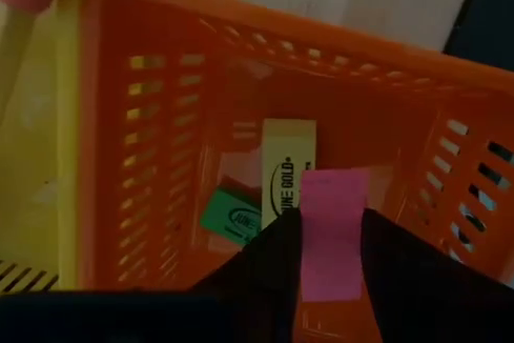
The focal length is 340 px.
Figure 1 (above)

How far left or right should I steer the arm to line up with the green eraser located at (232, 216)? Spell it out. Four centimetres left.
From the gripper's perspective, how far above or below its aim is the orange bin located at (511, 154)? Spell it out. Three centimetres up.
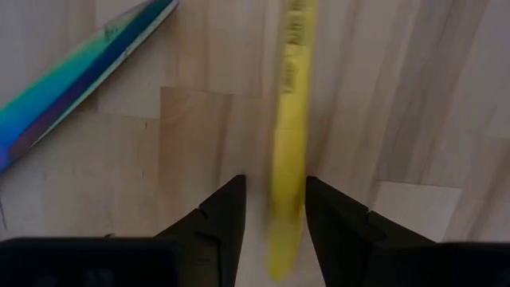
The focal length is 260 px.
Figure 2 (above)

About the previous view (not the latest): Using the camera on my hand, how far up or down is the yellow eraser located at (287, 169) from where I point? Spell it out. One centimetre up.
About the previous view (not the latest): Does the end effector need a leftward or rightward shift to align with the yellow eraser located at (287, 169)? Left.
